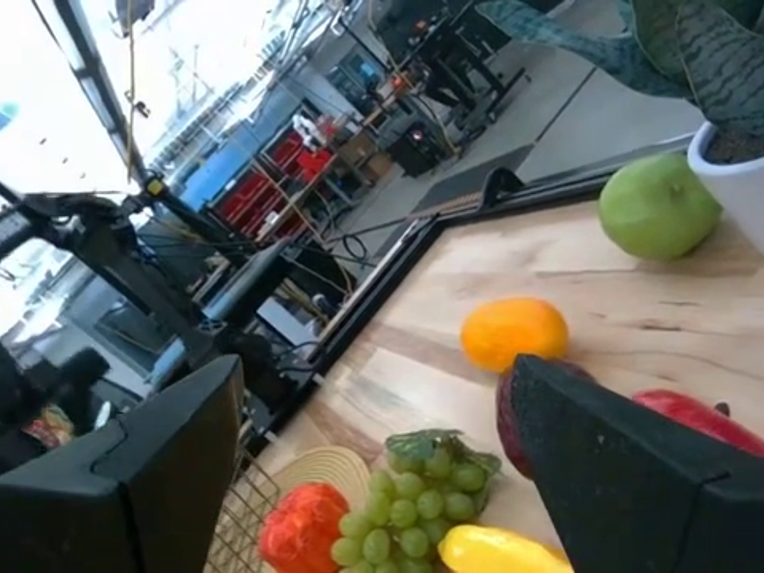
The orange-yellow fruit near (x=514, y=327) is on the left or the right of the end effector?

Right.

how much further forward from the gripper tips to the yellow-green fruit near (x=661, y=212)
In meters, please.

0.239m.

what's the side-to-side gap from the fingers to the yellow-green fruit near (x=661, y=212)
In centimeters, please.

Right by 20.5cm.

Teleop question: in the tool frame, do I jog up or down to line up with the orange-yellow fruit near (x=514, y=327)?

Down.

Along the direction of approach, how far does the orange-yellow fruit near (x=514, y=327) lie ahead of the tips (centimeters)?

24.7cm.

